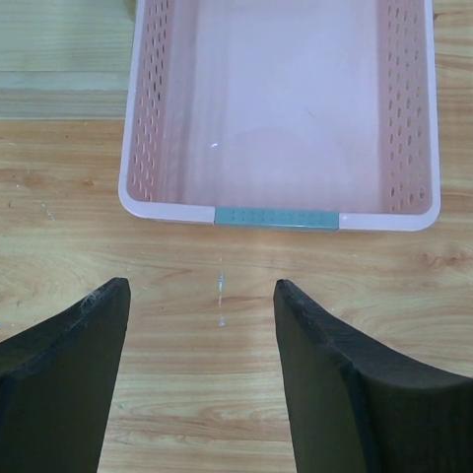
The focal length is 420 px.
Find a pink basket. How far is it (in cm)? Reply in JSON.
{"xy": [281, 137], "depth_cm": 36.8}
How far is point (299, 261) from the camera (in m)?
0.35
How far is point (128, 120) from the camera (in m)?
0.29
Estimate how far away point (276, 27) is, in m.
0.39
